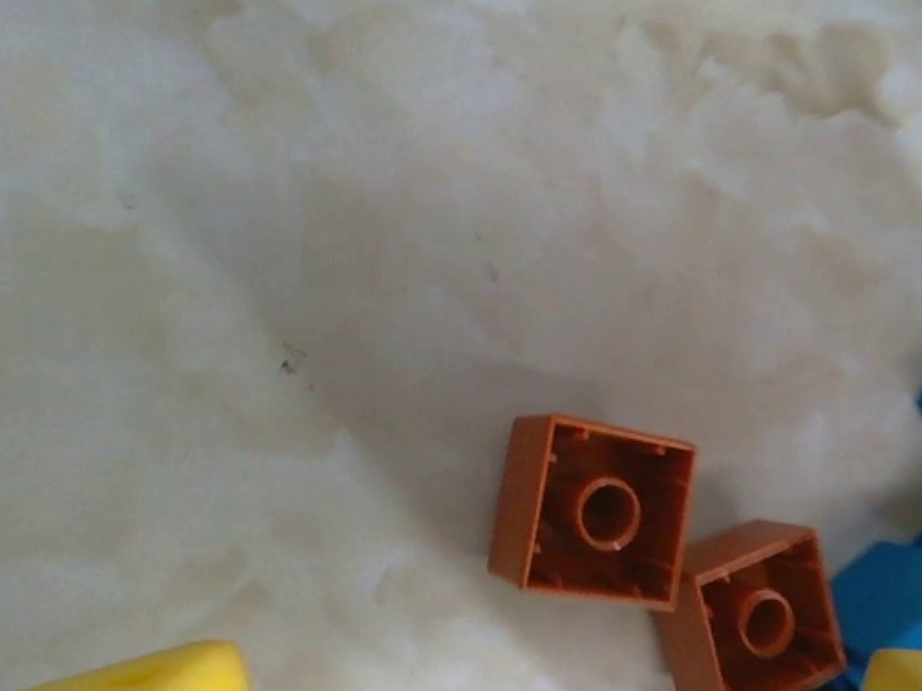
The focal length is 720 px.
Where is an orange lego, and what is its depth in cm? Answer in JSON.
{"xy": [591, 507], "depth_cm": 14.2}
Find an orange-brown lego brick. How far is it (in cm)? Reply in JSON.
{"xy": [750, 642], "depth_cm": 14.8}
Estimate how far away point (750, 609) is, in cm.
14.7
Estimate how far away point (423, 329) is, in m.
0.143
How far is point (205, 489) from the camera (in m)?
0.127
